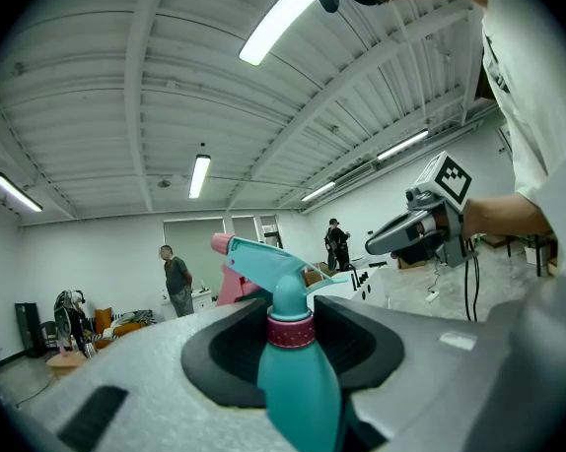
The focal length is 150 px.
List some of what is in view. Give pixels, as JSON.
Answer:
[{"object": "bottle", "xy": [297, 392]}]

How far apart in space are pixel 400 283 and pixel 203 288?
13.568 feet

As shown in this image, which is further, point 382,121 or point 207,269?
point 207,269

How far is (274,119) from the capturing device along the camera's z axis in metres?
1.810

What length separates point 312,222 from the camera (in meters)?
5.862

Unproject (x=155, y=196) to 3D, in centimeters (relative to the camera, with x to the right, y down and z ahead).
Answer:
(-274.5, -64.3, 260.8)

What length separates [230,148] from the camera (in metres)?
2.120

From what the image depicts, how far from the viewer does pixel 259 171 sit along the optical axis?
270.9 cm

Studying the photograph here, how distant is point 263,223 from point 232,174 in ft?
7.568

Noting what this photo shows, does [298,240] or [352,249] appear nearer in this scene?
[352,249]

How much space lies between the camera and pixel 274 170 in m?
3.145

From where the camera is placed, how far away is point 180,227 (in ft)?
11.039

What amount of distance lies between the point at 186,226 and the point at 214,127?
2737 millimetres

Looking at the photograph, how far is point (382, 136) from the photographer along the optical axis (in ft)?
7.823

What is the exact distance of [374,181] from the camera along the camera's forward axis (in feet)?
12.926

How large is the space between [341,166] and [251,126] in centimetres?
227.0

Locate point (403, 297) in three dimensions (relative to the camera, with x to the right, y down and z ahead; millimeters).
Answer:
(1828, 1091, 1747)

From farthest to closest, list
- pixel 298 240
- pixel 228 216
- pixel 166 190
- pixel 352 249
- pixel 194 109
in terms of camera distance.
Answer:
pixel 298 240 → pixel 352 249 → pixel 228 216 → pixel 166 190 → pixel 194 109
